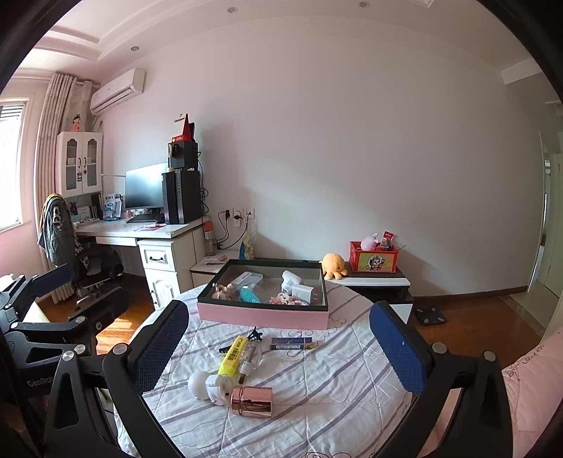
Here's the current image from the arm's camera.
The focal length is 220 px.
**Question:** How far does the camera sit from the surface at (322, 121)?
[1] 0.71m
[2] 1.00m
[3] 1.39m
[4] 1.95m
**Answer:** 3

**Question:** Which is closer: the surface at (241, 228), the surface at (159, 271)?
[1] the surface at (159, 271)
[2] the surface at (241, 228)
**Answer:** 1

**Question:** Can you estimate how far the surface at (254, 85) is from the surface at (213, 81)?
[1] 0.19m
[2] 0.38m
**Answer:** 2

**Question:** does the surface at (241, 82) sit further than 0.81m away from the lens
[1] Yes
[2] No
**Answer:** 1

